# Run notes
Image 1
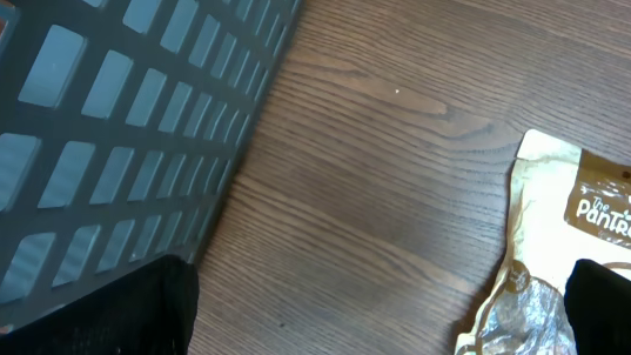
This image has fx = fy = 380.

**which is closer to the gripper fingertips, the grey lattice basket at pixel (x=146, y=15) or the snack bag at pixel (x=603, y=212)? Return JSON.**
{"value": "grey lattice basket"}

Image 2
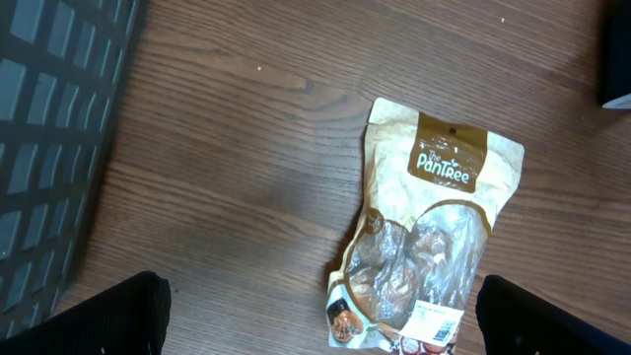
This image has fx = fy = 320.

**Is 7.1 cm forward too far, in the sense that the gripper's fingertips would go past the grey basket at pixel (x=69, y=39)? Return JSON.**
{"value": false}

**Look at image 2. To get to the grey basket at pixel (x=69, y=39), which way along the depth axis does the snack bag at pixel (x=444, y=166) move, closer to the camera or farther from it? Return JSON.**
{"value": "closer"}

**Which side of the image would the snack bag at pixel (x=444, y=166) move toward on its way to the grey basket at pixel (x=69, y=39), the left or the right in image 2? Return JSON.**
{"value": "left"}

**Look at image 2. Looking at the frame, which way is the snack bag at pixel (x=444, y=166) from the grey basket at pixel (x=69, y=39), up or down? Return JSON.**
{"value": "down"}

